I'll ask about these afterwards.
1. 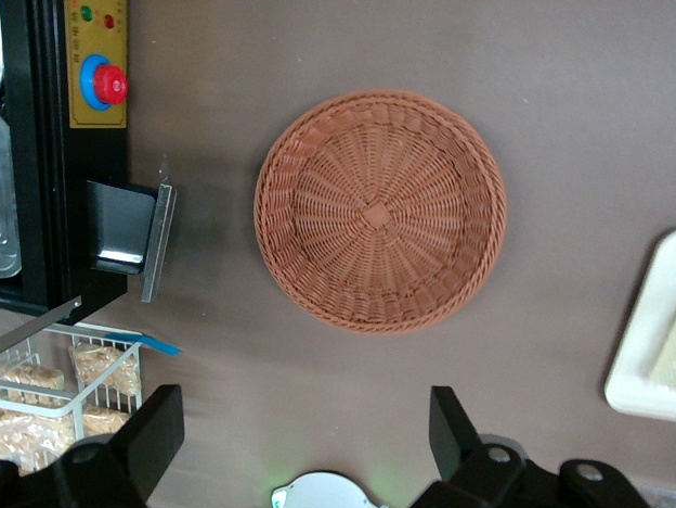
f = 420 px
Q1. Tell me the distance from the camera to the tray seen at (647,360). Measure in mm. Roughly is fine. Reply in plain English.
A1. The camera is separated from the tray seen at (647,360) by 553 mm.

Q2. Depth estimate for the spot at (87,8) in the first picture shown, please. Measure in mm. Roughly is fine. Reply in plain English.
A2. Measured from the camera, the spot at (87,8) in the first picture shown is 430 mm away.

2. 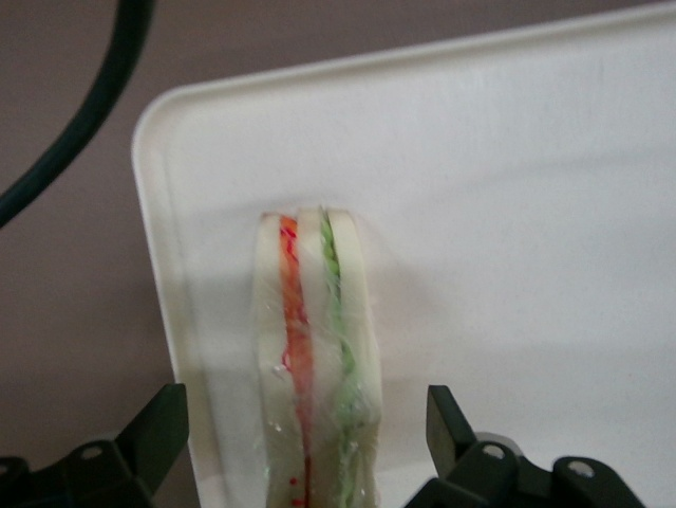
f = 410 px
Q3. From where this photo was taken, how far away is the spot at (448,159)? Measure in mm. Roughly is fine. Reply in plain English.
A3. The spot at (448,159) is at a depth of 204 mm.

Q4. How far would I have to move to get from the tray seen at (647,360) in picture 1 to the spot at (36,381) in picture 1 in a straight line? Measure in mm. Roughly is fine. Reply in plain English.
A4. As the crow flies, the tray seen at (647,360) in picture 1 to the spot at (36,381) in picture 1 is 826 mm.

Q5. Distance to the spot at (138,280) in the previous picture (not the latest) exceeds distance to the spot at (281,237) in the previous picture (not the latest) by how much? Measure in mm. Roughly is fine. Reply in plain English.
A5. The depth of the spot at (138,280) in the previous picture (not the latest) exceeds that of the spot at (281,237) in the previous picture (not the latest) by 93 mm.

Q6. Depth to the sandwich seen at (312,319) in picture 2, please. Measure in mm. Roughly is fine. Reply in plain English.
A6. The estimated depth of the sandwich seen at (312,319) in picture 2 from the camera is 166 mm.

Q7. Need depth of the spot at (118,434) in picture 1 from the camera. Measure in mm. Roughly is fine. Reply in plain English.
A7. From the lens, the spot at (118,434) in picture 1 is about 114 mm away.

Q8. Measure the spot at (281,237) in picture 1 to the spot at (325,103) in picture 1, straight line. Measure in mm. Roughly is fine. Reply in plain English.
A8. Measured point to point, the spot at (281,237) in picture 1 and the spot at (325,103) in picture 1 are 172 mm apart.

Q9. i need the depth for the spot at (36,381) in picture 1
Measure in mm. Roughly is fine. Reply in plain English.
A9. Looking through the camera, the spot at (36,381) in picture 1 is about 572 mm away.

